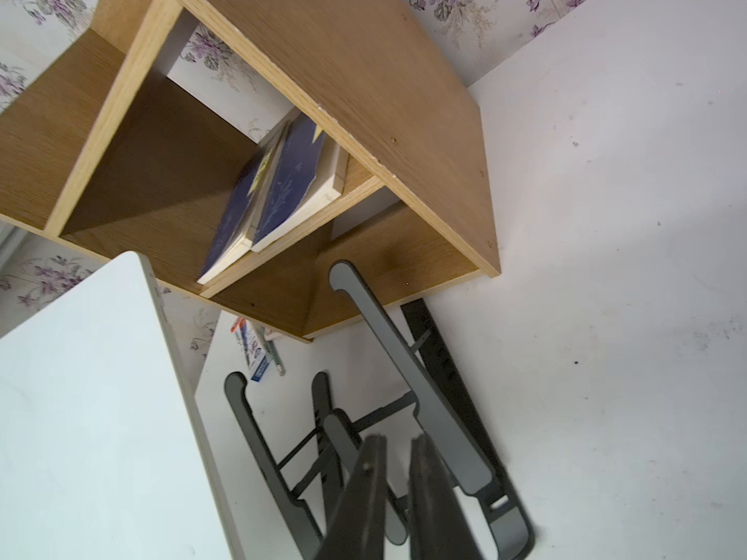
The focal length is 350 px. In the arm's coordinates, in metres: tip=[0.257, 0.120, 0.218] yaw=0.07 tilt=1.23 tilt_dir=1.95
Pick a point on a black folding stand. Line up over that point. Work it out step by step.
Black folding stand: pixel (448, 419)
Where the gripper would land: (615, 504)
Offset right in the image ≈ -0.088 m
Offset up in the image ≈ 0.052 m
Image right, in the arm's axes = (cos(yaw), sin(yaw)) = (cos(0.07), sin(0.07)) = (0.998, 0.070)
Image up, in the arm's axes = (-sin(yaw), cos(yaw)) = (-0.070, 0.998)
Move = offset right × image right + offset up × image up = -0.088 × (0.998, 0.070) + 0.052 × (-0.070, 0.998) = (-0.091, 0.046) m
Target = tip + move = (0.257, 0.120) + (-0.091, 0.046) = (0.166, 0.166) m
Distance to move = √((-0.091)² + 0.046²) = 0.102 m
Lined up before the move (within 0.02 m)? 0.102 ≥ 0.02, so no
